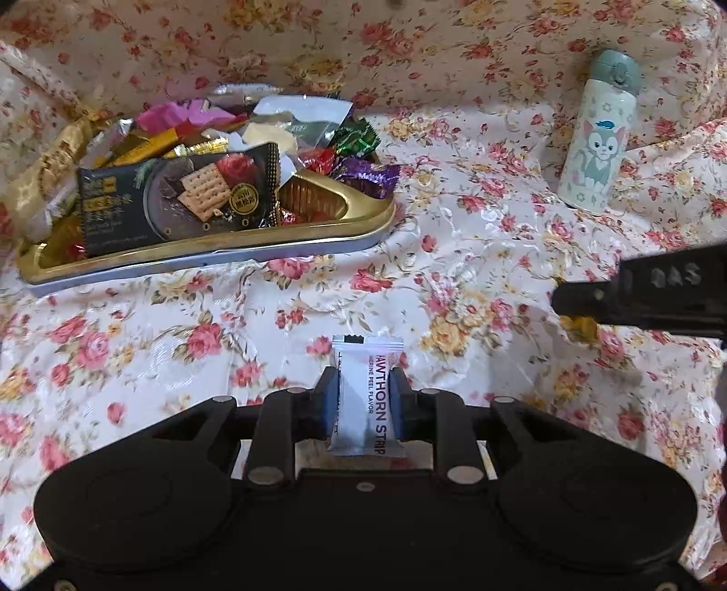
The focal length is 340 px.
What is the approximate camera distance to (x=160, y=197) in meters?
0.171

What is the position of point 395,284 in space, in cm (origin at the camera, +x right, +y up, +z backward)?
(1.8, 0.7, -21.9)

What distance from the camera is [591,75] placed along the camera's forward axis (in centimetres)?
25.1

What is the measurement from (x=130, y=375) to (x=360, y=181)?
19.4 centimetres

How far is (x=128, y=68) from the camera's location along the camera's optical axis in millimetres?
215

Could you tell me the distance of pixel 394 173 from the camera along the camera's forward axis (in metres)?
0.229

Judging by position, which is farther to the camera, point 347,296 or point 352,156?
point 352,156

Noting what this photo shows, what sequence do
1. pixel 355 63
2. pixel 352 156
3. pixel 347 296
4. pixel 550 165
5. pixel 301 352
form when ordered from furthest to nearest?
1. pixel 550 165
2. pixel 355 63
3. pixel 352 156
4. pixel 347 296
5. pixel 301 352

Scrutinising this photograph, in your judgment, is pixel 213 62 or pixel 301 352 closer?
pixel 301 352

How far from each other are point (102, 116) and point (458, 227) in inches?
14.92

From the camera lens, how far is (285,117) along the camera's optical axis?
23.8 cm

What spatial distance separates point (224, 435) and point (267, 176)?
16.8 cm

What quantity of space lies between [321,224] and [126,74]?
28.0 centimetres

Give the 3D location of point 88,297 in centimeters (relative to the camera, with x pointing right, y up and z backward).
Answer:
(-19.0, -0.1, -17.4)

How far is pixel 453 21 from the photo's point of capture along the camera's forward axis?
0.748 feet

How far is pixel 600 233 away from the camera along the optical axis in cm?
28.9

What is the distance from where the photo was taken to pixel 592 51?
9.29 inches

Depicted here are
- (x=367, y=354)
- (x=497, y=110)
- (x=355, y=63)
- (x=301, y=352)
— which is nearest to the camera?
(x=367, y=354)

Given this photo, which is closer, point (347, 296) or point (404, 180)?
point (347, 296)

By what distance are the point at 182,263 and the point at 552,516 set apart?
8.37 inches

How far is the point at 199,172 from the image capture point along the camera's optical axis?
17.7 centimetres

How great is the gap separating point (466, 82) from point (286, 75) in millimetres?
194

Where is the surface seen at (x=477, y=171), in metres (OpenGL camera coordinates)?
(0.114, 0.129, -0.321)
